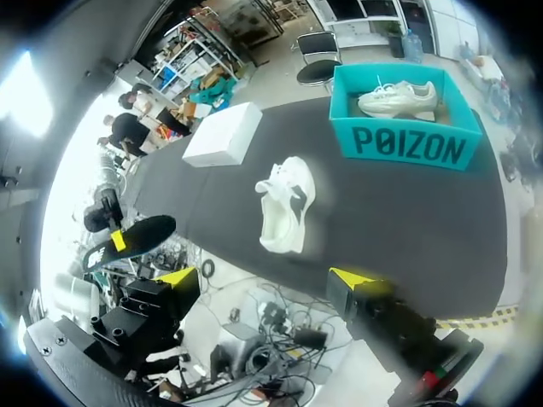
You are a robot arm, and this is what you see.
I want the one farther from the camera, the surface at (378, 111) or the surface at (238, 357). The surface at (238, 357).
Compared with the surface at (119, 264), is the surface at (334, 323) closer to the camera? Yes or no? Yes.
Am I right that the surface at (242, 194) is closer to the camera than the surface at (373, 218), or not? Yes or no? No.
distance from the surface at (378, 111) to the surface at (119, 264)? 257.2 cm.
